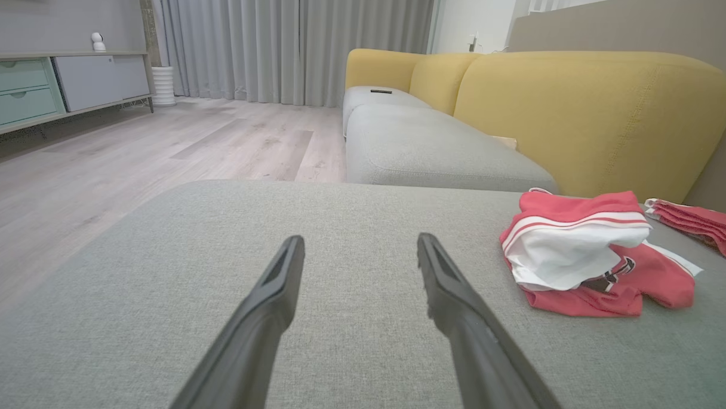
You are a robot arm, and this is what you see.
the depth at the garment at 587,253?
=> 266 millimetres
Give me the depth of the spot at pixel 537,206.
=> 319 millimetres
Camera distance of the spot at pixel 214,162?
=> 1633 millimetres
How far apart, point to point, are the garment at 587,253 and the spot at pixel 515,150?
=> 830 millimetres
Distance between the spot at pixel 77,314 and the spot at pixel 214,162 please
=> 1555 millimetres
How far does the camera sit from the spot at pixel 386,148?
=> 862 millimetres
